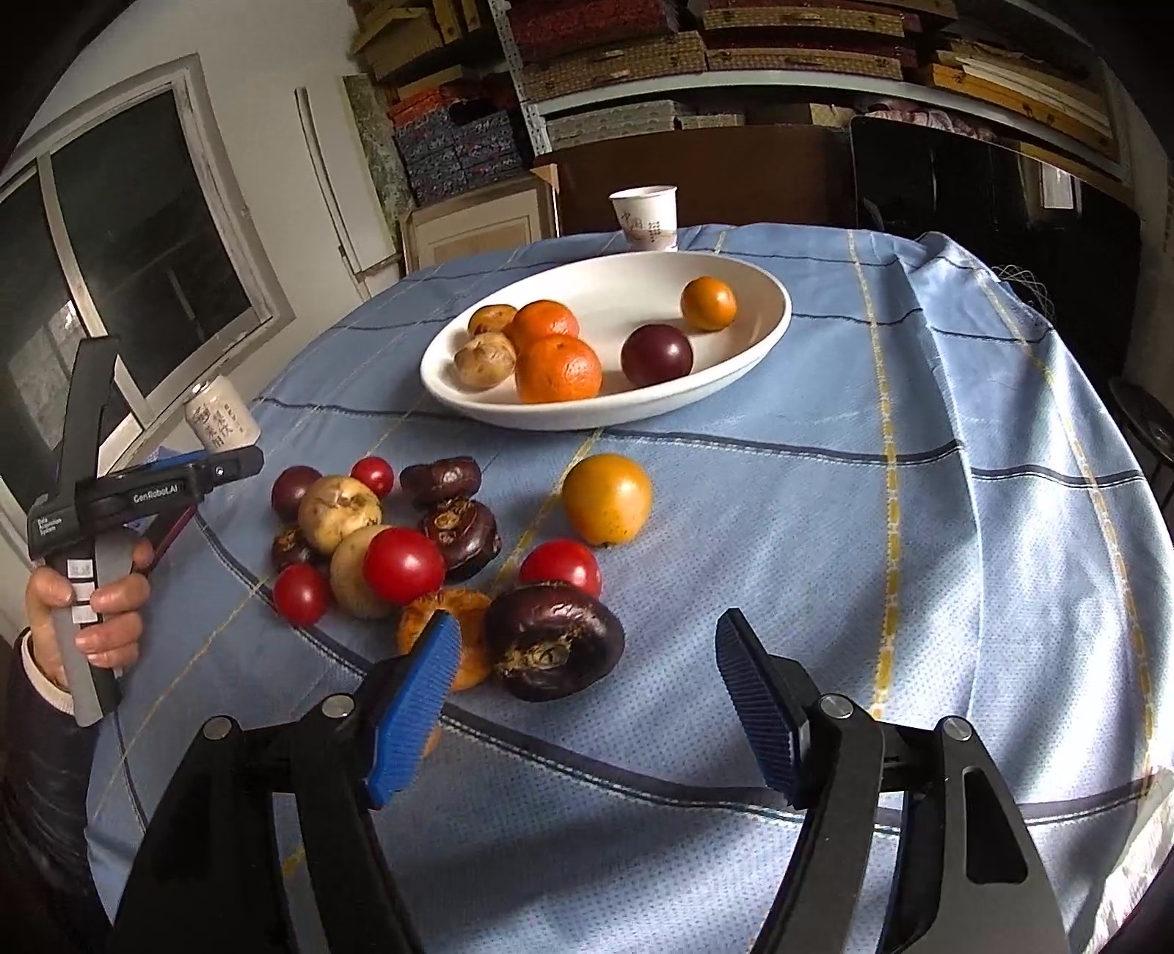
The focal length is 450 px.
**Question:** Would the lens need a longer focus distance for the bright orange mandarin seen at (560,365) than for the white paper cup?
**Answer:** no

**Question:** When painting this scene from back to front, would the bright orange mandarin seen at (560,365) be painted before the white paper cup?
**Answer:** no

